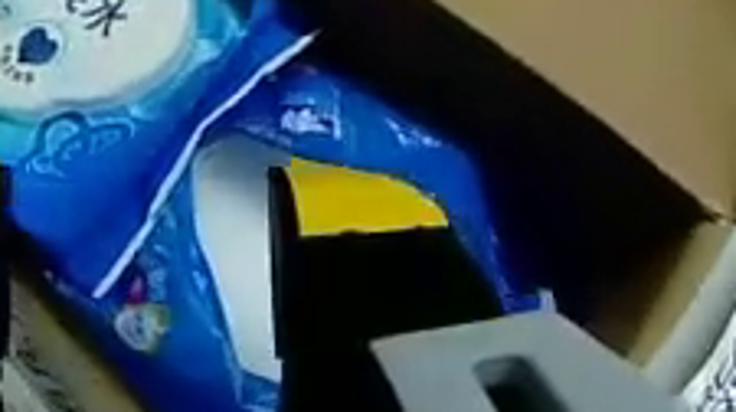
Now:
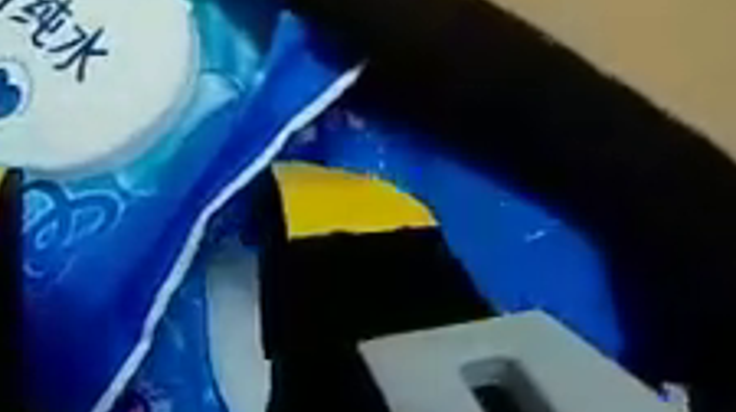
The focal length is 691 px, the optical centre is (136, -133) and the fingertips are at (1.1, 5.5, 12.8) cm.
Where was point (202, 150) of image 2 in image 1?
[195, 88]
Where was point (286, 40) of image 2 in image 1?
[261, 10]
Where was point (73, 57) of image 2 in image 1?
[100, 20]
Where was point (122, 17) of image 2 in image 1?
out of view
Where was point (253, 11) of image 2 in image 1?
out of view
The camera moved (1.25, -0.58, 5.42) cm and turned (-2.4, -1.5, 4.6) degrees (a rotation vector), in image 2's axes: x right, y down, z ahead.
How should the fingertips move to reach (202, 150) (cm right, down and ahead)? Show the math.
Match in image 1: (195, 88)
Lens distortion: noticeable, but triangulation still works here
Corrected for the turn = (195, 88) rotated by (2.4, 1.5, -4.6) degrees = (229, 51)
Parallax in y = 51 - 150 = -99 px
Pixels from centre = 51 - (-133) = 184 px
Depth = (focal length * move down - pixels from centre * move ahead) / parallax = (691 * (-0.58) - 184 * 5.42) / (-99) = (-400.78 - 997.28) / (-99) = -1398.06 / (-99) = 14.1 cm
Right of the camera ~ 1.4 cm
Down from the camera ~ 6.2 cm
Offset = (right, down, depth) - fingertips = (1.4, 6.2, 14.1) - (1.1, 5.5, 12.8) = (0.3, 0.7, 1.3) cm
Is that point where the fingertips would close? maybe
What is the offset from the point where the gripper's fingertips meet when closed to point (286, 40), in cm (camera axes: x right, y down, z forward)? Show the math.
Match in image 1: (261, 10)
Lens distortion: small
Corrected for the turn = (261, 10) rotated by (2.4, 1.5, -4.6) degrees = (289, -30)
Parallax in y = -30 - 40 = -70 px
Pixels from centre = -30 - (-133) = 103 px
Depth = (focal length * move down - pixels from centre * move ahead) / parallax = (691 * (-0.58) - 103 * 5.42) / (-70) = (-400.78 - 558.26) / (-70) = -959.04 / (-70) = 13.7 cm
Right of the camera ~ 3.1 cm
Down from the camera ~ 3.6 cm
Offset = (right, down, depth) - fingertips = (3.1, 3.6, 13.7) - (1.1, 5.5, 12.8) = (2.0, -1.9, 0.9) cm
Is that point where the fingertips would close? no
